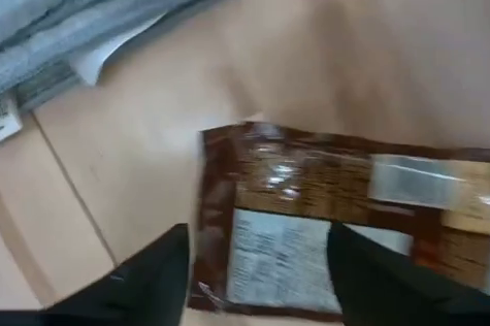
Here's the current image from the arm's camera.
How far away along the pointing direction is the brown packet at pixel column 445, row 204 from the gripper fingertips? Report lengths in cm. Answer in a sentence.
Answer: Counting only the direction the gripper points, the brown packet at pixel column 445, row 204 is ahead of the jaw tips by 1.1 centimetres.
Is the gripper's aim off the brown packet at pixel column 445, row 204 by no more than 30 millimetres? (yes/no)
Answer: No.
